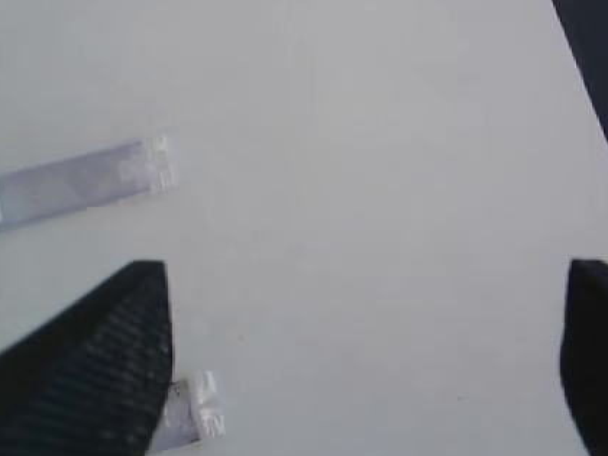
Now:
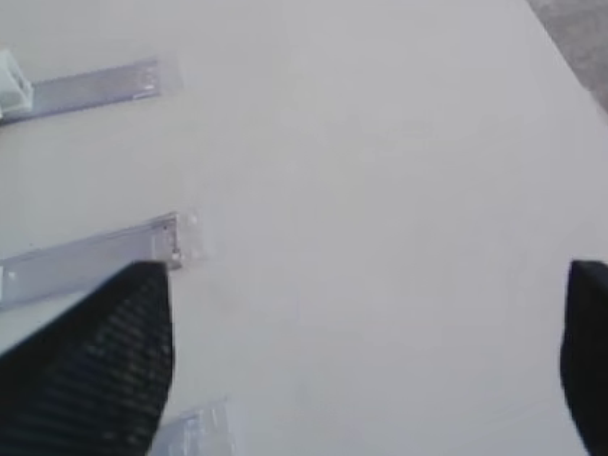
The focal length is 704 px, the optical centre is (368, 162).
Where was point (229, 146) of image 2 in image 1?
[237, 276]
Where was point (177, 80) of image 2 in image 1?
[168, 172]
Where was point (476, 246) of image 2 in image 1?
[507, 418]
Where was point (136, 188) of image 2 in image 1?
hidden
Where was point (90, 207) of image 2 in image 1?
hidden
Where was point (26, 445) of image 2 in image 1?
on the gripper
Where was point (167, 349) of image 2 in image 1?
on the gripper
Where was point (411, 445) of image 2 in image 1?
out of view
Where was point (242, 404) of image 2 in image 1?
out of view
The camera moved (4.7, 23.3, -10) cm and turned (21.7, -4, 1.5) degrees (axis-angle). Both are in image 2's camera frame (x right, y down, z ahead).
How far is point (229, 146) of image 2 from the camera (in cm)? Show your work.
Match in image 1: (237, 276)
Lens distortion: small
With the camera's turn undone = (237, 276) rotated by (-21.7, 4, -1.5) degrees = (279, 584)
Disparity in y = 584 - 146 = 438 px
Pixels from centre = 584 - 162 = 422 px
Depth = (focal length * move down - pixels from centre * move ahead) / disparity = (704 * 23.3 - 422 * (-10)) / 438 = (16403.2 - (-4220)) / 438 = 20623.2 / 438 = 47.1 cm
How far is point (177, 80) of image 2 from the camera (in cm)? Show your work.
Match in image 1: (168, 172)
Lens distortion: small
With the camera's turn undone = (168, 172) rotated by (-21.7, 4, -1.5) degrees = (211, 456)
Disparity in y = 456 - 80 = 376 px
Pixels from centre = 456 - 162 = 294 px
Depth = (focal length * move down - pixels from centre * move ahead) / disparity = (704 * 23.3 - 294 * (-10)) / 376 = (16403.2 - (-2940)) / 376 = 19343.2 / 376 = 51.4 cm
